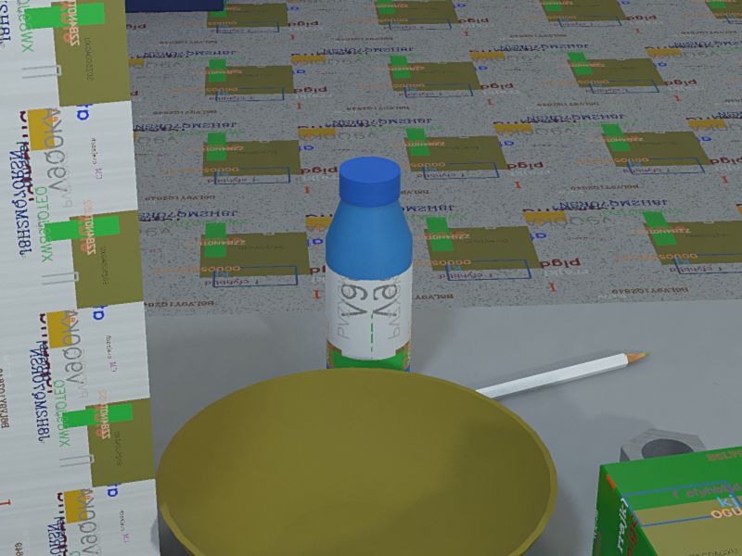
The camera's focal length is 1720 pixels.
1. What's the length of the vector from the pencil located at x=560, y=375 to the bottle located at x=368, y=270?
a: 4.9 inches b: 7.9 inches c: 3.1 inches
a
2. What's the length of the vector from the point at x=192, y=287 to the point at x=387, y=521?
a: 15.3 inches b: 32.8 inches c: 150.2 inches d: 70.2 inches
d
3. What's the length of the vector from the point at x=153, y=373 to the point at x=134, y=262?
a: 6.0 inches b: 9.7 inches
b
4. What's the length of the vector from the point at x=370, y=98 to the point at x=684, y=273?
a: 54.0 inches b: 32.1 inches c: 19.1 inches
b
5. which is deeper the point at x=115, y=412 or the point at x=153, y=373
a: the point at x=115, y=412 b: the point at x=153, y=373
b
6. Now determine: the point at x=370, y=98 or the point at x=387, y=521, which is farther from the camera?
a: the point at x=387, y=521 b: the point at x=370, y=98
b
